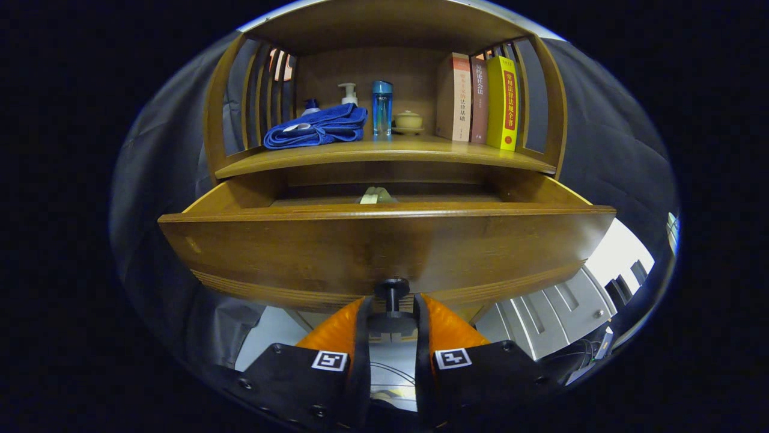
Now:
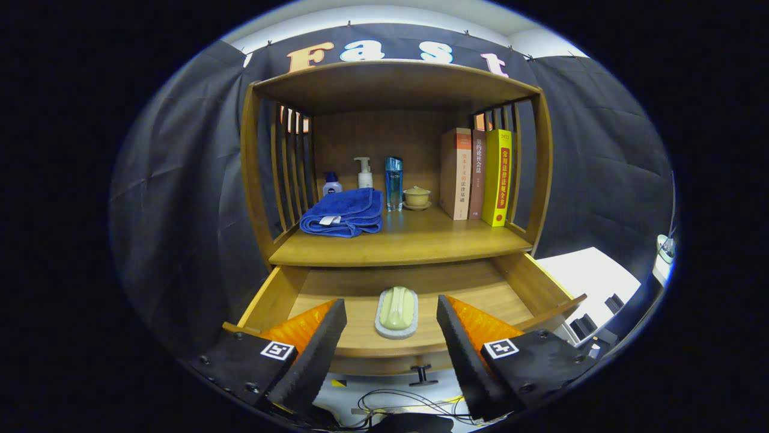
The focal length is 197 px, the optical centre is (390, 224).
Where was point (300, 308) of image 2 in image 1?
hidden
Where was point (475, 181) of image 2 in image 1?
[477, 101]
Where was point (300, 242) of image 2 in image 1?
[259, 155]
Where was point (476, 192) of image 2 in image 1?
[479, 114]
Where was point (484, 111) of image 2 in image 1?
[483, 51]
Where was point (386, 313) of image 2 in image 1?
hidden
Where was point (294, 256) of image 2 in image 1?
[245, 164]
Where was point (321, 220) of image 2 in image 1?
[285, 128]
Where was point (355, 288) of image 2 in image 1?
hidden
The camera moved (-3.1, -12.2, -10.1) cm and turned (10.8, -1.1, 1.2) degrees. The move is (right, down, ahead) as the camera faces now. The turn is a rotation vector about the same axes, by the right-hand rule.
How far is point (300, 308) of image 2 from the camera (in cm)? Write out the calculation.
In image 1: hidden, so can't triangulate
Depth ≈ 35.8 cm
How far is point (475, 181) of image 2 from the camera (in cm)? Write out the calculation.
In image 1: (477, 101)
Lens distortion: too large to triangulate
Depth ≈ 48.0 cm
